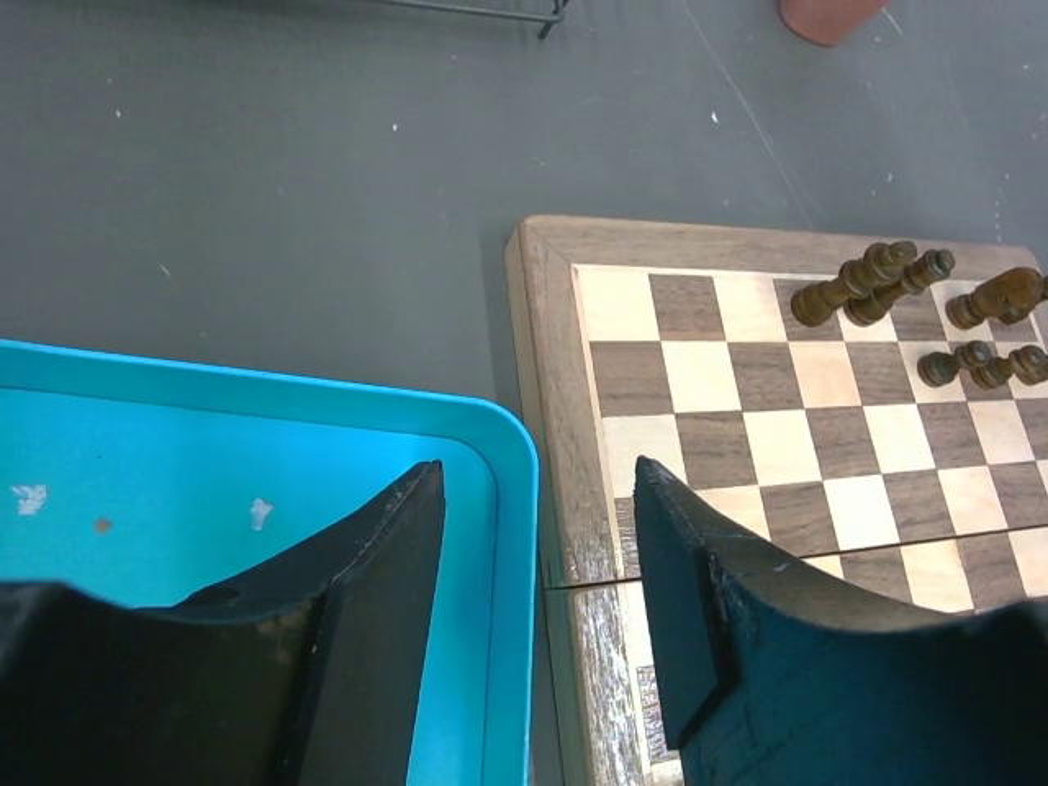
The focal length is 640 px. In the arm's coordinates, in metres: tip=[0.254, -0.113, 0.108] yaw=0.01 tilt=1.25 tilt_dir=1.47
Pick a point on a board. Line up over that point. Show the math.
Board: at (664, 351)
Spot straight below the gripper: (462, 533)
Error right in the picture ≈ 0.072 m
Error up in the picture ≈ 0.070 m
Picture right, in the arm's axes = (cos(yaw), sin(yaw)) = (cos(0.01), sin(0.01)) = (1.000, 0.010)
Picture up, in the arm's axes = (-sin(yaw), cos(yaw)) = (-0.010, 1.000)
Move = error right × picture right + error up × picture up = 0.072 × (1.000, 0.010) + 0.070 × (-0.010, 1.000) = (0.071, 0.071) m
New position = tip + move = (0.254, -0.113) + (0.071, 0.071) = (0.325, -0.042) m
Distance to move = √(0.071² + 0.071²) = 0.100 m
Lined up to begin with (within 0.02 m)? 0.100 ≥ 0.02, so no
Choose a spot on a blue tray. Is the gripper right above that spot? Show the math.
Blue tray: at (151, 454)
Spot straight below the gripper: (462, 533)
Error right in the picture ≈ -0.106 m
Error up in the picture ≈ 0.020 m
Picture right, in the arm's axes = (cos(yaw), sin(yaw)) = (cos(0.01), sin(0.01)) = (1.000, 0.010)
Picture up, in the arm's axes = (-sin(yaw), cos(yaw)) = (-0.010, 1.000)
Move = error right × picture right + error up × picture up = -0.106 × (1.000, 0.010) + 0.020 × (-0.010, 1.000) = (-0.106, 0.019) m
New position = tip + move = (0.254, -0.113) + (-0.106, 0.019) = (0.148, -0.094) m
Distance to move = √((-0.106)² + 0.019²) = 0.108 m
Lined up (within 0.02 m)? 0.108 ≥ 0.02, so no
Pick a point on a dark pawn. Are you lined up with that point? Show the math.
Dark pawn: at (940, 367)
Spot straight below the gripper: (462, 533)
Error right in the picture ≈ 0.206 m
Error up in the picture ≈ 0.076 m
Picture right, in the arm's axes = (cos(yaw), sin(yaw)) = (cos(0.01), sin(0.01)) = (1.000, 0.010)
Picture up, in the arm's axes = (-sin(yaw), cos(yaw)) = (-0.010, 1.000)
Move = error right × picture right + error up × picture up = 0.206 × (1.000, 0.010) + 0.076 × (-0.010, 1.000) = (0.205, 0.078) m
New position = tip + move = (0.254, -0.113) + (0.205, 0.078) = (0.459, -0.035) m
Distance to move = √(0.205² + 0.078²) = 0.219 m
Lined up (within 0.02 m)? 0.219 ≥ 0.02, so no
